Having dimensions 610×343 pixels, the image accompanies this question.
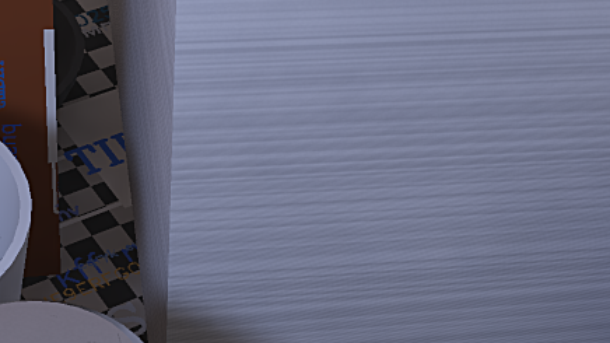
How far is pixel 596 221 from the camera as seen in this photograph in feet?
1.730

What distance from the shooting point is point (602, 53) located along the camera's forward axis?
0.481 m

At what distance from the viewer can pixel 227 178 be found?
49.2 centimetres

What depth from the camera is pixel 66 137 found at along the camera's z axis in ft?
2.230

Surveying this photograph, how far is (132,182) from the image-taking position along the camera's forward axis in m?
0.649

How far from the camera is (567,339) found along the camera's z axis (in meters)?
0.564

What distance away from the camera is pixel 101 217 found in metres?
0.652

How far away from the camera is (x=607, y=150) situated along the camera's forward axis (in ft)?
1.664
